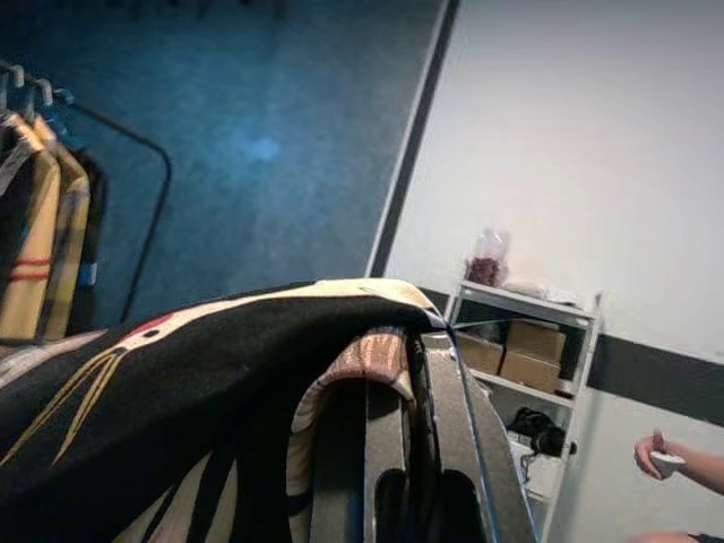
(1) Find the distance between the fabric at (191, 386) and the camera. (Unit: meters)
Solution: ~0.082 m
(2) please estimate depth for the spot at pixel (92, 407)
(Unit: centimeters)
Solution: ~8.3 cm
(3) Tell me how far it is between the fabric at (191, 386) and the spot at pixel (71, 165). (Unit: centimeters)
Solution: ~90.5 cm
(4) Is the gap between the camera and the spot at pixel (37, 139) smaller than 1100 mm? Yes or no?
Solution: Yes
